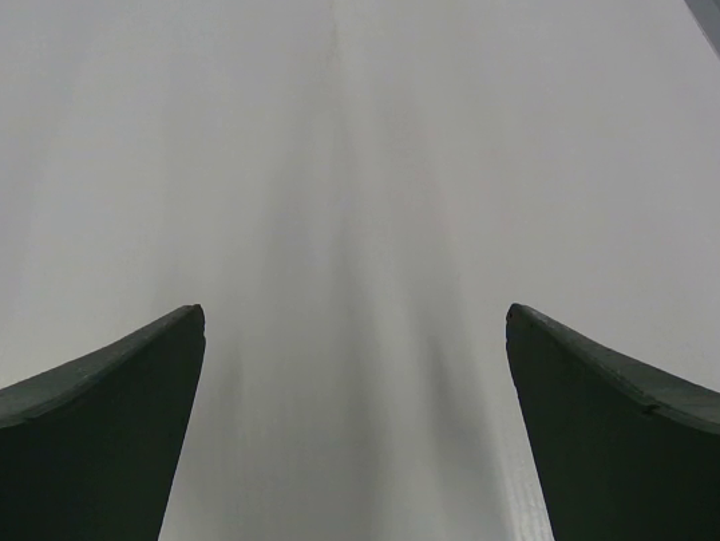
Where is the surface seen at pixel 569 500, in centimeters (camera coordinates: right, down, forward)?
(4.3, 4.7, 10.8)

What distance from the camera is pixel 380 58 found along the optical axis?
1.078 feet

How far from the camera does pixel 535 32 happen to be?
1.061 ft

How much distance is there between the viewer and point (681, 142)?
0.28m

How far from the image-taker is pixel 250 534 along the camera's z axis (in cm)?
21.9

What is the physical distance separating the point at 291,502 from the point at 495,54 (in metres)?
0.28

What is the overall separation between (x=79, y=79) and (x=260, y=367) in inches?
9.87

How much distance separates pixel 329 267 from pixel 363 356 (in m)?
0.05

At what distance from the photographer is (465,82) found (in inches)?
12.27

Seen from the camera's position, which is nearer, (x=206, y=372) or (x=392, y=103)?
(x=206, y=372)

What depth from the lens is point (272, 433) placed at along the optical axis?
236 millimetres

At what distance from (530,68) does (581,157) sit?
0.07 m

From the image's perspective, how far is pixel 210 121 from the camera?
12.65 inches

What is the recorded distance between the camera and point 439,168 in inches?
11.30

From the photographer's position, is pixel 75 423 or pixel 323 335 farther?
pixel 323 335

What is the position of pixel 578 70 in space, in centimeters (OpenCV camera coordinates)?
(13.0, -11.9, 30.6)

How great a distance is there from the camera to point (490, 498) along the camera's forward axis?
21.5cm

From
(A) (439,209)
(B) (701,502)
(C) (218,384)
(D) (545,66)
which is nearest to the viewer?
(B) (701,502)

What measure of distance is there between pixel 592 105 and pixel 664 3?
0.10m

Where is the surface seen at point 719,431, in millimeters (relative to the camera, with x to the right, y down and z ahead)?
(44, 20, 64)

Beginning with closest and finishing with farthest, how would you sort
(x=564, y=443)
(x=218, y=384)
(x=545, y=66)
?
(x=564, y=443) → (x=218, y=384) → (x=545, y=66)

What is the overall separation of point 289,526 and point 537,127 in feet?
0.78

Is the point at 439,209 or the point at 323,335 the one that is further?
the point at 439,209
